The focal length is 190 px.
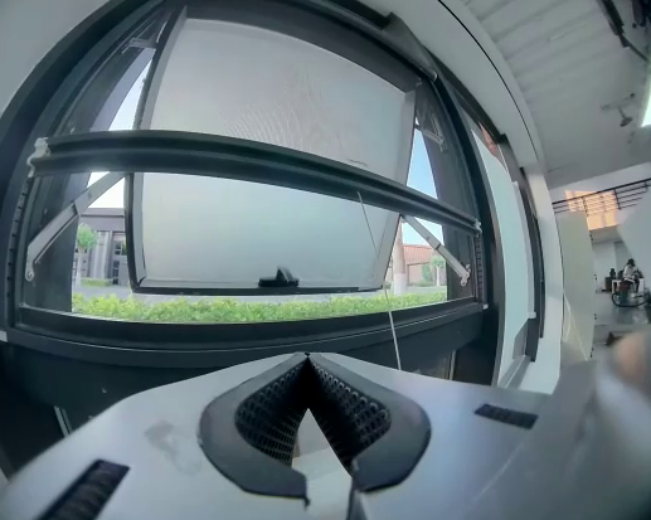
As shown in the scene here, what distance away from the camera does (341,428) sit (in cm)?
7.4

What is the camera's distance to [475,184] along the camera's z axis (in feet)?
1.431

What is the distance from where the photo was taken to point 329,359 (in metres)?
0.098

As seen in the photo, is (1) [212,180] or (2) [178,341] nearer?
(2) [178,341]

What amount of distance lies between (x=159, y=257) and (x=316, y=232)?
0.439 m

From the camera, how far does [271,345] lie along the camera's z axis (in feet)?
0.519

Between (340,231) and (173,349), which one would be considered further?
(340,231)

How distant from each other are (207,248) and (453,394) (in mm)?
517

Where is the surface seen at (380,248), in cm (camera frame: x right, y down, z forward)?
(20.5, -4.2, 69.6)

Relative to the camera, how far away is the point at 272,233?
499mm

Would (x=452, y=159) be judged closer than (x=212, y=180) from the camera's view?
No

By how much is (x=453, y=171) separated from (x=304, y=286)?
0.559m

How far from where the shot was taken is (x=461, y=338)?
35.1cm

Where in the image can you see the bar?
(249, 155)

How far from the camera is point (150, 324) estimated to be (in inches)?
4.72

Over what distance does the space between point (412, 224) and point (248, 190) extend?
0.516 m

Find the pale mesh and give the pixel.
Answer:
(273, 77)

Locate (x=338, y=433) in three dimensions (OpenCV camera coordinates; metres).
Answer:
(0.008, 0.087, 0.076)

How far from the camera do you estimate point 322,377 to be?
88 mm
